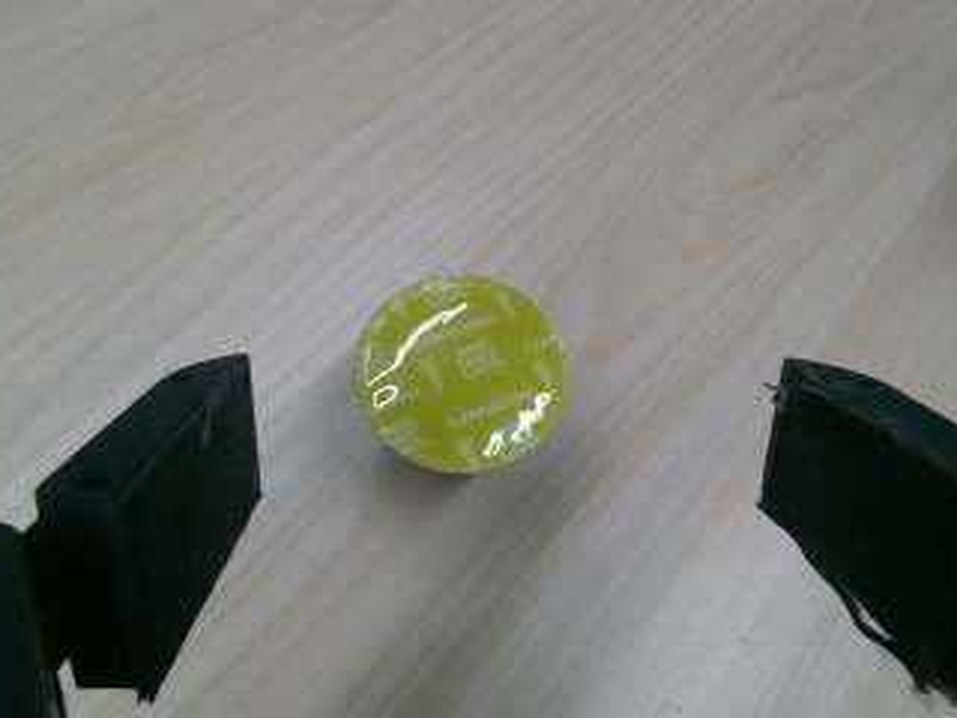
**Question:** Teleop here, how wide is the yellow-green coffee capsule so I can set the jaws in centimeters? No need to be exact.
**Answer:** 5 centimetres

